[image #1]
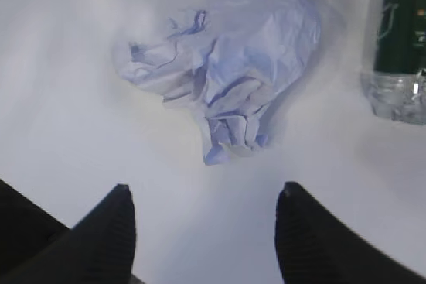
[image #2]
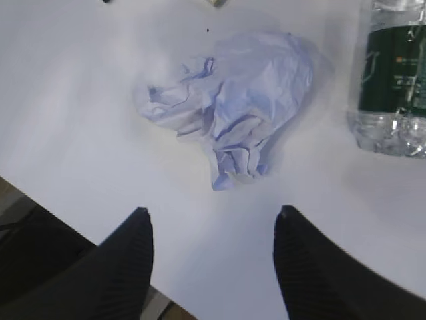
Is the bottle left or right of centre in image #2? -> right
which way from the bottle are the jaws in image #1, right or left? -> left
